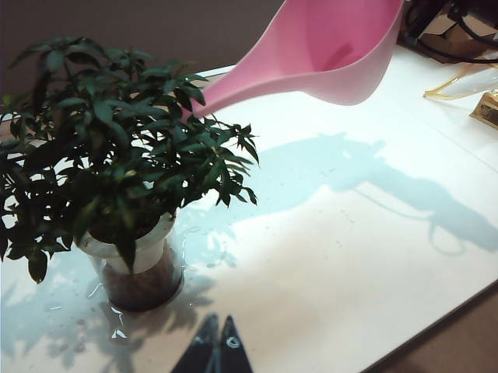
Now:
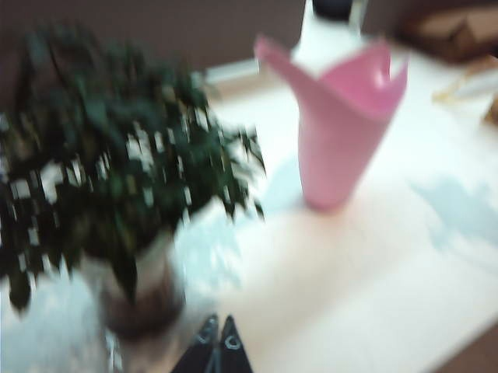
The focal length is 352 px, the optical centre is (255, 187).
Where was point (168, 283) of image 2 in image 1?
[167, 263]
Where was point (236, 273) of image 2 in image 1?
[230, 256]
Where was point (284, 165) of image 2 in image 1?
[279, 155]
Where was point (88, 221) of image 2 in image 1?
[98, 204]
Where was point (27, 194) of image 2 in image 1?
[43, 179]
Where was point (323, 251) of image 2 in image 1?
[312, 237]
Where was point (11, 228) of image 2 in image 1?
[28, 208]
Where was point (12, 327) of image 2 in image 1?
[24, 298]
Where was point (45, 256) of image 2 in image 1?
[59, 237]
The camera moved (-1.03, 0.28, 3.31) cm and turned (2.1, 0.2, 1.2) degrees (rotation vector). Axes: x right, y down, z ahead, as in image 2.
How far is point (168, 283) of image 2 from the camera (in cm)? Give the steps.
Same point in image 1: (167, 263)
Lens distortion: small
With the camera's turn undone = (167, 263) rotated by (-2.1, -0.2, -1.2) degrees = (167, 279)
Disparity in y = 279 − 283 = -4 px, too small to triangulate
Depth ≈ 41.6 cm
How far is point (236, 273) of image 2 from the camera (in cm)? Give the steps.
Same point in image 1: (230, 256)
Lens distortion: small
With the camera's turn undone = (230, 256) rotated by (-2.1, -0.2, -1.2) degrees = (230, 270)
Disparity in x = 230 − 236 = -6 px, too small to triangulate
Depth ≈ 48.5 cm
